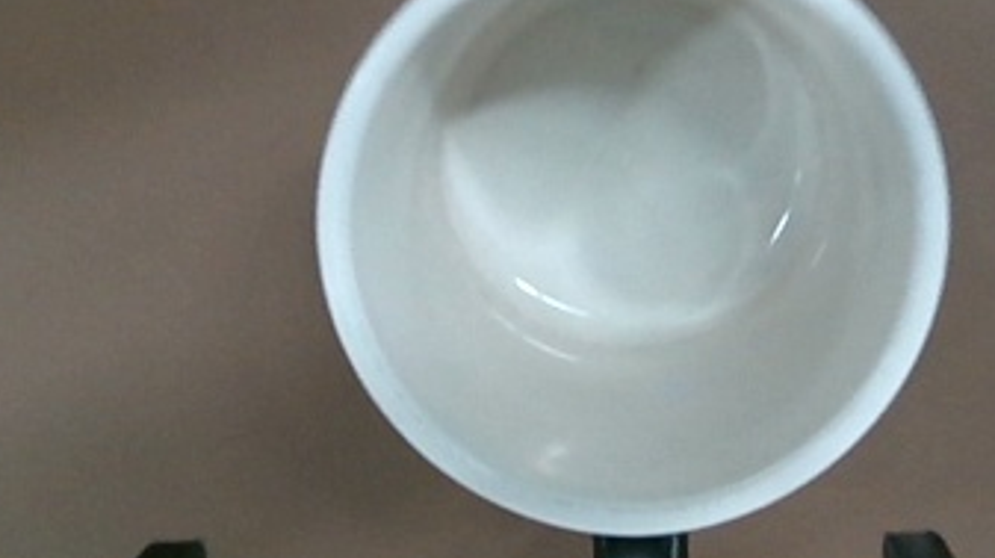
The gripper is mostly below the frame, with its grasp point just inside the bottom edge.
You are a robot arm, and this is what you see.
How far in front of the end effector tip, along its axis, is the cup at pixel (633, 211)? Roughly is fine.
Estimated 8 centimetres.

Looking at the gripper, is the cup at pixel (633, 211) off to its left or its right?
Looks like right.

